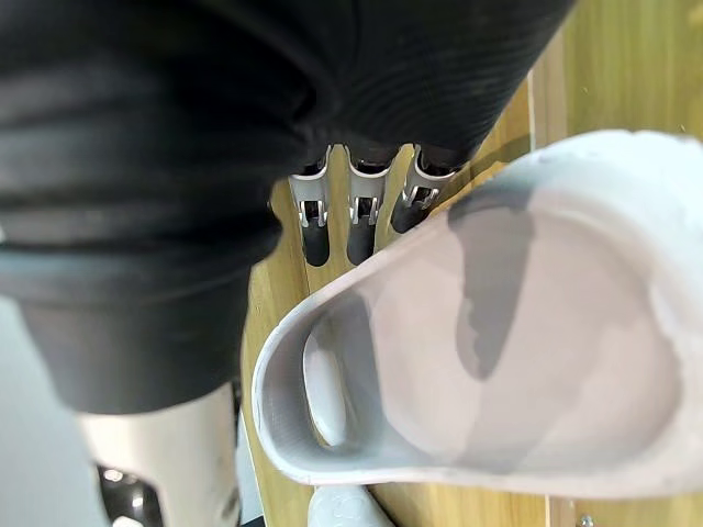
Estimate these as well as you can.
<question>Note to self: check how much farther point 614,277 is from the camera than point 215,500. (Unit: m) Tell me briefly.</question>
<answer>Close to 0.034 m.</answer>
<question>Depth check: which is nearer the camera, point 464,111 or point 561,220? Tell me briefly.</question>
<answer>Closer: point 464,111</answer>
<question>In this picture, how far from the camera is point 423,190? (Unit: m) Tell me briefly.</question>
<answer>Close to 0.127 m.</answer>
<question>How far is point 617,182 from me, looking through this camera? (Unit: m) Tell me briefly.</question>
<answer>Roughly 0.096 m.</answer>
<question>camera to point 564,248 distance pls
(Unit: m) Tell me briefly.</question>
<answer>0.107 m from the camera.</answer>
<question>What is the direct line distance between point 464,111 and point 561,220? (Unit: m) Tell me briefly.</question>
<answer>0.055 m</answer>
